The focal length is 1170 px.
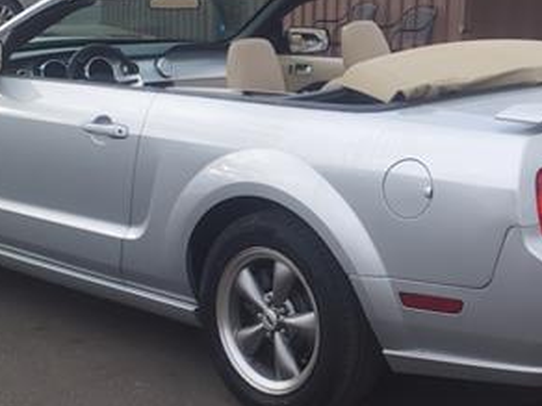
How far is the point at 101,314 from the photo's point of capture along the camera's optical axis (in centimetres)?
513

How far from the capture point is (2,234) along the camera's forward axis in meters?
4.88

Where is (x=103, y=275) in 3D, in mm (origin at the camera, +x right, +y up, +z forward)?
(-641, -276, 4499)

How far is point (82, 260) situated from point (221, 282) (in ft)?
2.53

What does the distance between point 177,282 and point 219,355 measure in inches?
12.5

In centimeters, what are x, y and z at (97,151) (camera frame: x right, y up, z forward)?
(-65, 20, 442)

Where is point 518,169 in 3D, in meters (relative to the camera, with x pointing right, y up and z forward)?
(0.69, 0.09, 3.22)

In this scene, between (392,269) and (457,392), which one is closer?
(392,269)

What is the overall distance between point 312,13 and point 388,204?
423 inches

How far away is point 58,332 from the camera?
487 centimetres

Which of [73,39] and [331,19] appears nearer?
[73,39]

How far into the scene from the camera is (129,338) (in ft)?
15.9

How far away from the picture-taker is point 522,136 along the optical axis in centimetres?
328

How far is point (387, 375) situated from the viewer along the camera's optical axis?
4.34 m

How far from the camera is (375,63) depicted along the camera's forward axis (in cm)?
405

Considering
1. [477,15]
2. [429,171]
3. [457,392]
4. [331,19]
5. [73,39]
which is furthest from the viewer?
[331,19]

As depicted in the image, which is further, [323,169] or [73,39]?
[73,39]

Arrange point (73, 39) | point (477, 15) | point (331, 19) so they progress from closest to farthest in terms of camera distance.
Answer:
point (73, 39)
point (477, 15)
point (331, 19)

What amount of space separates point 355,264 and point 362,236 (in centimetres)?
9

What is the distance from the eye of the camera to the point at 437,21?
37.4 feet

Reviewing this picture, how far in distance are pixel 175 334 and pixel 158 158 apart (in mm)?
990

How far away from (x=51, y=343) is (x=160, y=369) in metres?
0.54

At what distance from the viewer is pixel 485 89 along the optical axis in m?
3.94
